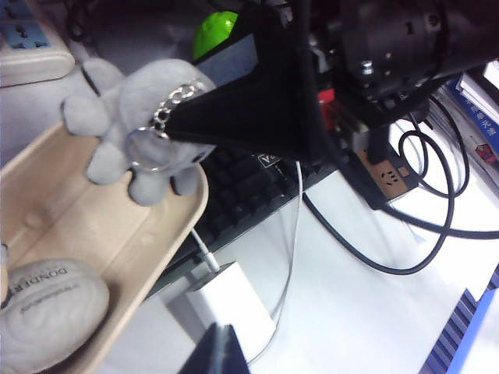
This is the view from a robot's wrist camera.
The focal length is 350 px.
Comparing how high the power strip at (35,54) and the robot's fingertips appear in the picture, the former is higher.
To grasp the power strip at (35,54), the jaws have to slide left.
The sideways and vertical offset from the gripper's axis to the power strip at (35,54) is 20 cm to the left and 3 cm up.
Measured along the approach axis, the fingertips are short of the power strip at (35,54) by 28 cm.
